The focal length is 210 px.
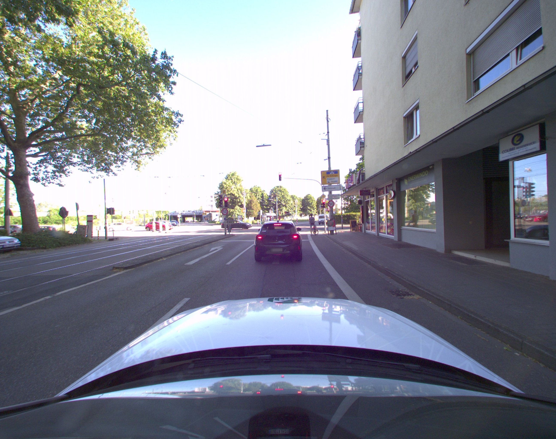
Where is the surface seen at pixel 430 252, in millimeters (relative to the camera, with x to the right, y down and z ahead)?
(5191, 1182, 7256)

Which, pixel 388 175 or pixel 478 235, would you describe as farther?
pixel 388 175

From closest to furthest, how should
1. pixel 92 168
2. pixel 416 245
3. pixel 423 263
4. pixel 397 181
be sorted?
1. pixel 423 263
2. pixel 416 245
3. pixel 397 181
4. pixel 92 168

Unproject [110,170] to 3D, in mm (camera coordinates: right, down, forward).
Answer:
(-17842, -4908, 21679)

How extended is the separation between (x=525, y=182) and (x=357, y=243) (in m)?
6.52

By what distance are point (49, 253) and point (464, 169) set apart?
19740 mm

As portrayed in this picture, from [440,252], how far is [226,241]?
1165cm

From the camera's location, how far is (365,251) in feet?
26.9

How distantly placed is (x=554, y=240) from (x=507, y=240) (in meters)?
1.00

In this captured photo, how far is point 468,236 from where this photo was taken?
6.98 meters

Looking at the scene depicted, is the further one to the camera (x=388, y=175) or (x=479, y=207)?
(x=388, y=175)

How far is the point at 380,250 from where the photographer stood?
26.6 ft

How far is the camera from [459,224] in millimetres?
7000

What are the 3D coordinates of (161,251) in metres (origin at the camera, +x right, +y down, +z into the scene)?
(-5.34, 1.47, 9.19)

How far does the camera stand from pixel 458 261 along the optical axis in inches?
231

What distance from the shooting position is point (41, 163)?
17056mm

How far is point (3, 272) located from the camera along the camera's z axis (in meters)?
6.51

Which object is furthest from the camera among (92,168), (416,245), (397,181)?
(92,168)

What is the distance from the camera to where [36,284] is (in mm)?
5045

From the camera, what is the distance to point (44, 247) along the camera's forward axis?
13105 millimetres

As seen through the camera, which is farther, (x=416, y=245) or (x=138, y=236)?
(x=138, y=236)

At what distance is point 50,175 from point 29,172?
12.0ft

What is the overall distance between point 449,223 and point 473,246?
1.09m
